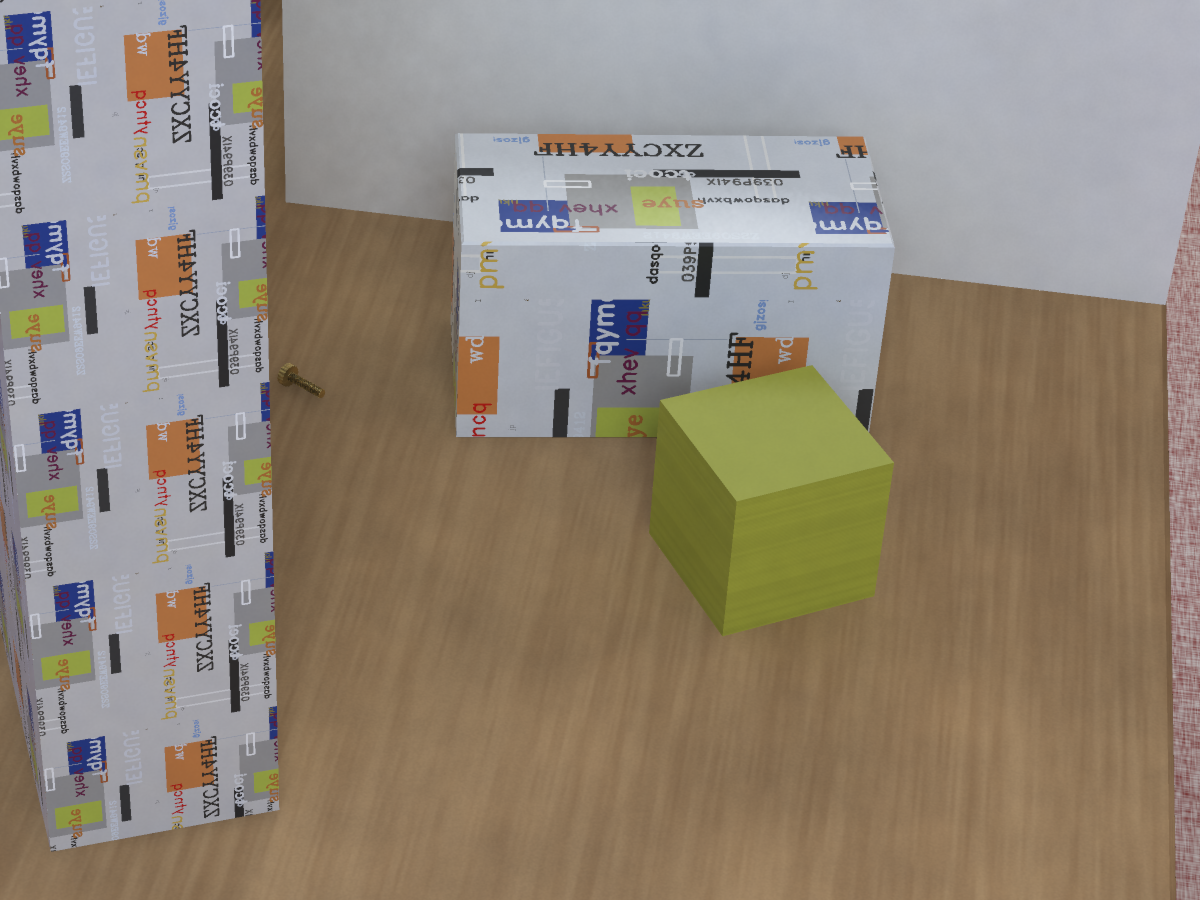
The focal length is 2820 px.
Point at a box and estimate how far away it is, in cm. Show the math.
Position in the image: (658, 274)
Endpoints: (451, 285), (889, 285)
Size in pixels = 889 - 451 = 438 px
Physical size ≈ 13.1 cm
Depth = focal length × physical size / size in pixels = 2820 × 13.1 / 438 = 84.3 cm
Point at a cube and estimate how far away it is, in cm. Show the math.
Position in the image: (769, 498)
Endpoints: (744, 381), (798, 615)
Size in pixels = √((798 - 744)² + (615 - 381)²) = 240 px
Physical size ≈ 6.9 cm
Depth = focal length × physical size / size in pixels = 2820 × 6.9 / 240 = 81.1 cm
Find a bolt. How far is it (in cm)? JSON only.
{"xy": [292, 377], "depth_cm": 88.1}
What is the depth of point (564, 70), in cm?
92.2
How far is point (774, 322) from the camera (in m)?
0.849
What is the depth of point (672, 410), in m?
0.803
